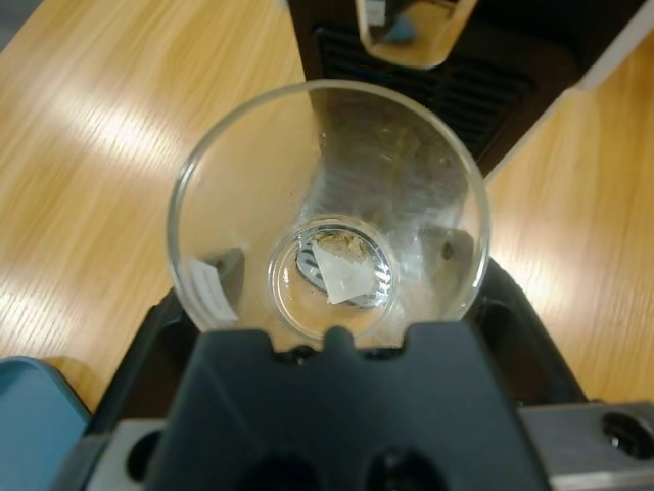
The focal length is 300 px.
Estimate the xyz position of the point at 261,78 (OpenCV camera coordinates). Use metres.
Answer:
(-0.055, -0.141, 0.229)

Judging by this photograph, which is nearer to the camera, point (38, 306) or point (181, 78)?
point (38, 306)

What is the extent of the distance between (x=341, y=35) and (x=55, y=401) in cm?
24.6

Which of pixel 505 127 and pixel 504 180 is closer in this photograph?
pixel 505 127

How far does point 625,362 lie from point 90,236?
0.347 metres

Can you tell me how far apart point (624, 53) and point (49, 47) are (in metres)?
0.386

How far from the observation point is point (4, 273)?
0.665 feet

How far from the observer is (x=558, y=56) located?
7.8 cm

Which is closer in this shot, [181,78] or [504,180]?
[504,180]

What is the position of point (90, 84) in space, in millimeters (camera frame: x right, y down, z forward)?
(-193, -143, 235)

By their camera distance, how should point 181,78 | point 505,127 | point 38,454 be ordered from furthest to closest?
1. point 181,78
2. point 38,454
3. point 505,127

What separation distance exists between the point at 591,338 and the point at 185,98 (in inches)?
12.48

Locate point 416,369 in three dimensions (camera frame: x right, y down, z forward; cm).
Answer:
(1.4, 1.7, 5.1)

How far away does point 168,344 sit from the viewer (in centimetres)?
8.1

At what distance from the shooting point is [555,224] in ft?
0.635

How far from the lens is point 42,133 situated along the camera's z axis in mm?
227

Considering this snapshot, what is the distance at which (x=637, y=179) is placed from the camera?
0.198m

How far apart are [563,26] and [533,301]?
15.3 centimetres

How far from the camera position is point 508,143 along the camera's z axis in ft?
0.372

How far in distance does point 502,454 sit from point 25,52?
0.416 m

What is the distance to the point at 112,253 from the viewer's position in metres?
0.203

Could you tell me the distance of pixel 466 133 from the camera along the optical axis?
0.115 m

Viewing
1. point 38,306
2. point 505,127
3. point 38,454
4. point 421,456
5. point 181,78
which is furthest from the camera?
point 181,78
